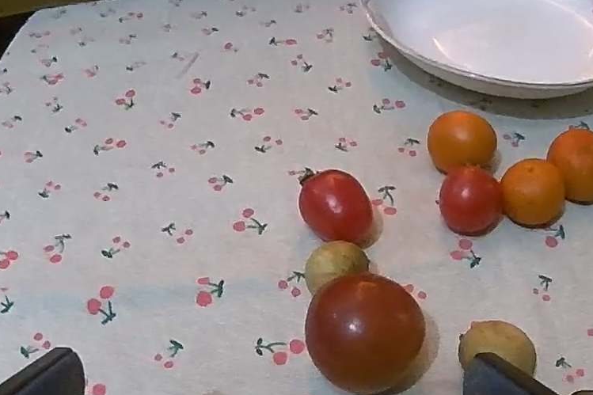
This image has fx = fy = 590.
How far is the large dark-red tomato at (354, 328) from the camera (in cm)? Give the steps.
Real span: about 4.1 cm
Opposite edges: (310, 306), (416, 359)
Span in the image = sqrt((416 - 310)^2 + (359 - 306)^2) = 119 px
Distance = focal length * real span / span in the image = 590 * 4.1 / 119 = 20.3 cm
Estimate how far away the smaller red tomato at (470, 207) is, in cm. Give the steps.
Real span: about 3.0 cm
Opposite edges: (470, 165), (470, 234)
Span in the image = 234 - 165 = 69 px
Distance = focal length * real span / span in the image = 590 * 3.0 / 69 = 25.7 cm
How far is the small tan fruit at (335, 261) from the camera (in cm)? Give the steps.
Real span: about 2.4 cm
Opposite edges: (305, 274), (362, 250)
Span in the image = sqrt((362 - 305)^2 + (274 - 250)^2) = 62 px
Distance = focal length * real span / span in the image = 590 * 2.4 / 62 = 22.8 cm
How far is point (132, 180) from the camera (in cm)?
29.9
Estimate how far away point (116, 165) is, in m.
0.309
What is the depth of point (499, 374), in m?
0.120
